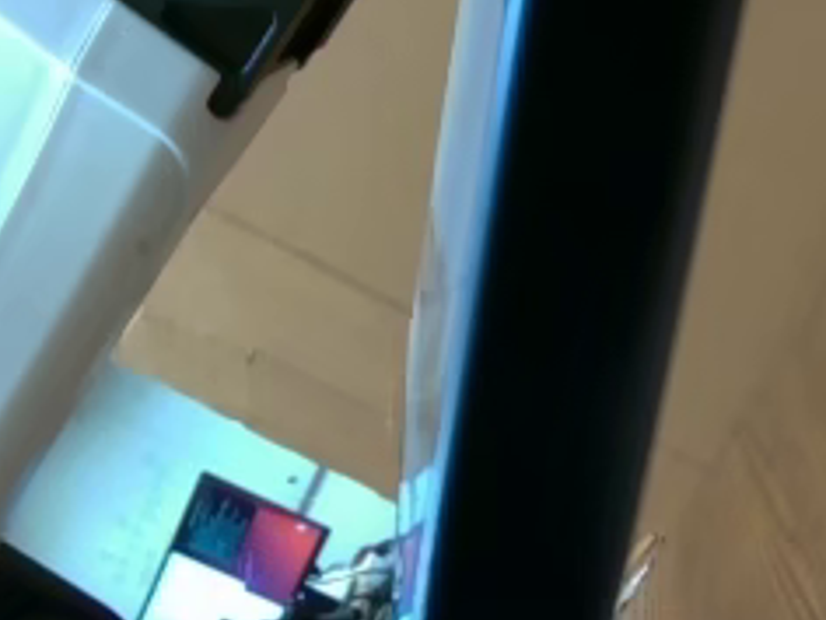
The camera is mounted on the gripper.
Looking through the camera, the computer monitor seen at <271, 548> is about 376.1 cm away.
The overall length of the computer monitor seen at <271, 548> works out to 46.7 cm.
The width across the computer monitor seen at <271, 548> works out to 27.3 cm.
